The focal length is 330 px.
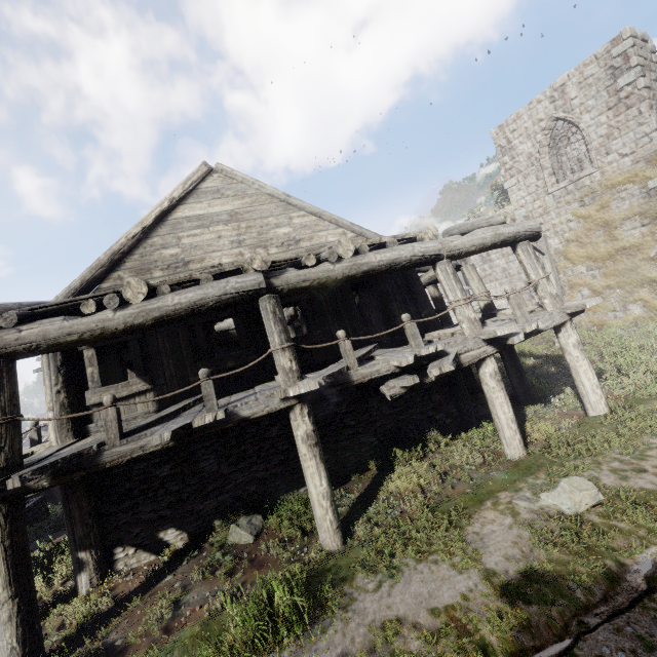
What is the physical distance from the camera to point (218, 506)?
24.0ft

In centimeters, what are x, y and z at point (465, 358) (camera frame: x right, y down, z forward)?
(289, 64, 693)

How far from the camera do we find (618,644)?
3.00 m

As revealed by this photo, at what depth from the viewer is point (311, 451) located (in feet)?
19.1

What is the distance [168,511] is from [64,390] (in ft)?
11.2

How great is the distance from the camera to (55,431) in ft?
22.0

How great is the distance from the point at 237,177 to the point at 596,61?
622 inches

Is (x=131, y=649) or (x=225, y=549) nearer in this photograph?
(x=131, y=649)

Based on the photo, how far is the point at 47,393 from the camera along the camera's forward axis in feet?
22.6

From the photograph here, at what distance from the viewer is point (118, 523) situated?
693cm

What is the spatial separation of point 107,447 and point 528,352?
57.9 feet

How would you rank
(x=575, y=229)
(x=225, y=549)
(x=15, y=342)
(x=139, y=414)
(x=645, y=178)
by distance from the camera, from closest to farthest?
(x=15, y=342)
(x=225, y=549)
(x=139, y=414)
(x=645, y=178)
(x=575, y=229)

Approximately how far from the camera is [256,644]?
3.77 metres

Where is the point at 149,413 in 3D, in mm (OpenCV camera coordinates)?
(-4030, 1905, 7391)

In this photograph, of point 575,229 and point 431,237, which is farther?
point 575,229

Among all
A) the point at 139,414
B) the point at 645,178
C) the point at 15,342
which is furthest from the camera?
the point at 645,178

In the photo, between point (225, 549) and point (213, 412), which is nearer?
point (213, 412)

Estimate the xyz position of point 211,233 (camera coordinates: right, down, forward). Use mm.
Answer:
(-3101, -2527, 8742)

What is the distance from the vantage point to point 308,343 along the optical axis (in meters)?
8.60

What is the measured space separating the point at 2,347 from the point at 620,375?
14331 mm

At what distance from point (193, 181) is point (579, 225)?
16670 mm

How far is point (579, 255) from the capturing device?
1556 centimetres

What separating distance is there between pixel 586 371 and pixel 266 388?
737cm
